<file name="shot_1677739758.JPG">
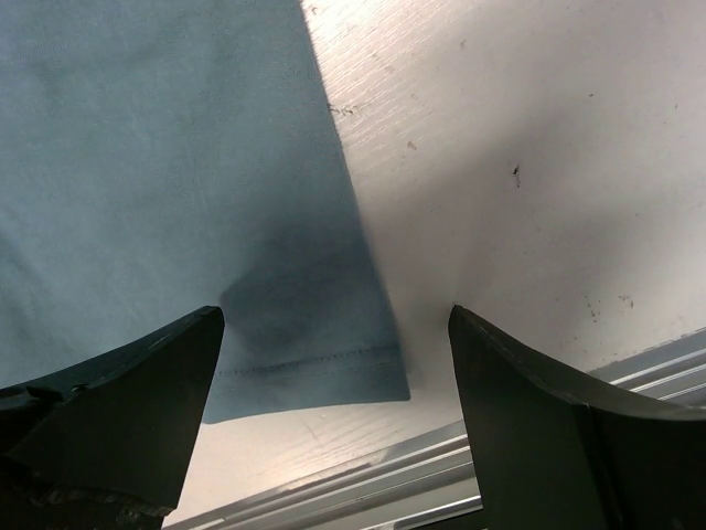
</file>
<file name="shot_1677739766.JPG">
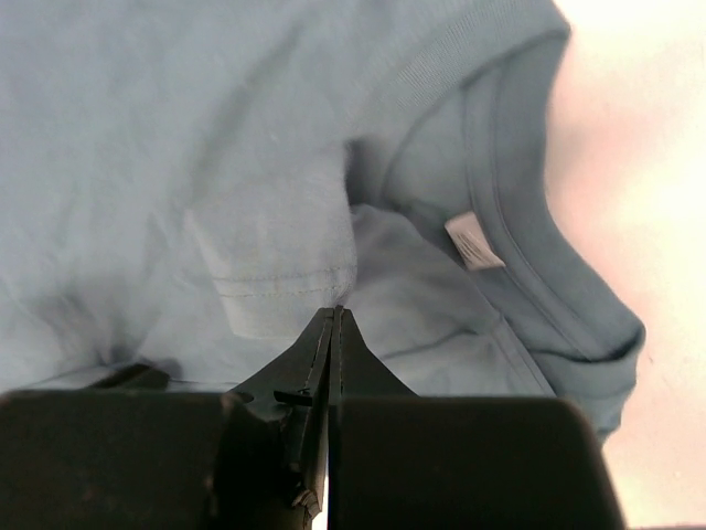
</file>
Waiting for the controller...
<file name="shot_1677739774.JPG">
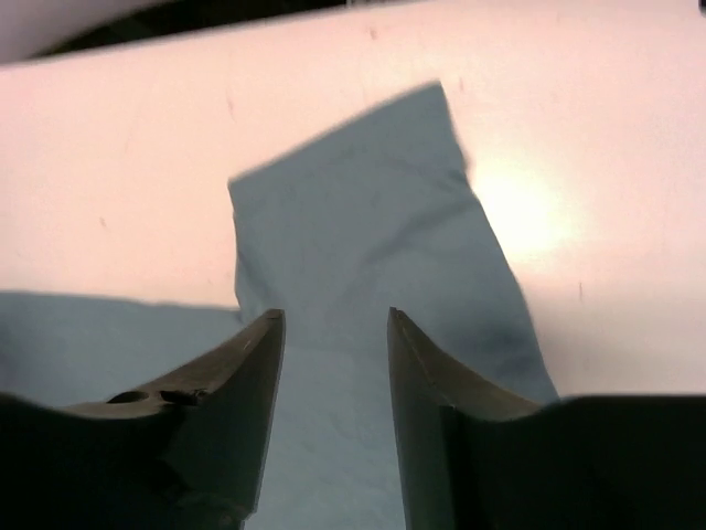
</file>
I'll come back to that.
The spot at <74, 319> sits 42.9 cm from the camera.
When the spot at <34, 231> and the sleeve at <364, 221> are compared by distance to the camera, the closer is the sleeve at <364, 221>.
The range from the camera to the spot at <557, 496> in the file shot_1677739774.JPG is 3.2 cm.
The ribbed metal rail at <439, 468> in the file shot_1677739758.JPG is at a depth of 19.4 cm.
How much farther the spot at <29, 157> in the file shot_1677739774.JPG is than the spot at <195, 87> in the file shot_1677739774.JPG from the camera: 7.0 cm.
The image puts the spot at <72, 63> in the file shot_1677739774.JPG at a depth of 43.1 cm.
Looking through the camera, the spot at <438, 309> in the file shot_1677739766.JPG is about 19.6 cm away.
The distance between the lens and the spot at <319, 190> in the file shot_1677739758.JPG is 13.0 cm.
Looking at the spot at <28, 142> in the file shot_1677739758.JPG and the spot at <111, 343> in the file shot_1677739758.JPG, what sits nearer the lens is the spot at <28, 142> in the file shot_1677739758.JPG.
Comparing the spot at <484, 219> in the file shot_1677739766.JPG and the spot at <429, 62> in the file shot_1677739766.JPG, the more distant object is the spot at <484, 219> in the file shot_1677739766.JPG.
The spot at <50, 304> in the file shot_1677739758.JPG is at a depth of 16.1 cm.
